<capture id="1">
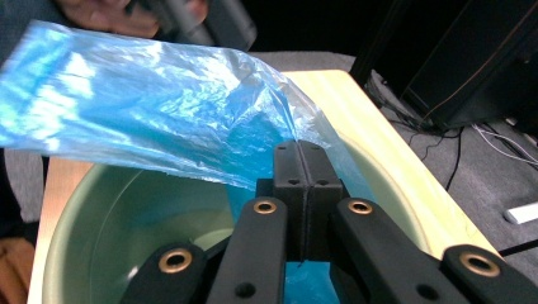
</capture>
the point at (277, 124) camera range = 126 mm
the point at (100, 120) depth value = 125 mm
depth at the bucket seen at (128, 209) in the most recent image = 199 mm
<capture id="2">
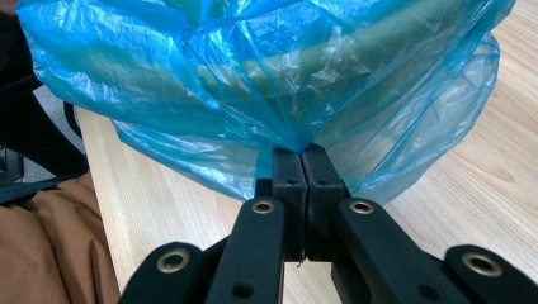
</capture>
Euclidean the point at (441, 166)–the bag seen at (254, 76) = 238 mm
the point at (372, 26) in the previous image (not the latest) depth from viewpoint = 1394 mm
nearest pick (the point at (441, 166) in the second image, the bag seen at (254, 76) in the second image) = the bag seen at (254, 76) in the second image
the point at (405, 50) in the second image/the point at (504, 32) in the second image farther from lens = the point at (504, 32) in the second image
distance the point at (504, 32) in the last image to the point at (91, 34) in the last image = 401 mm
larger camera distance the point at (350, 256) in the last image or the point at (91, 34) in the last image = the point at (91, 34) in the last image
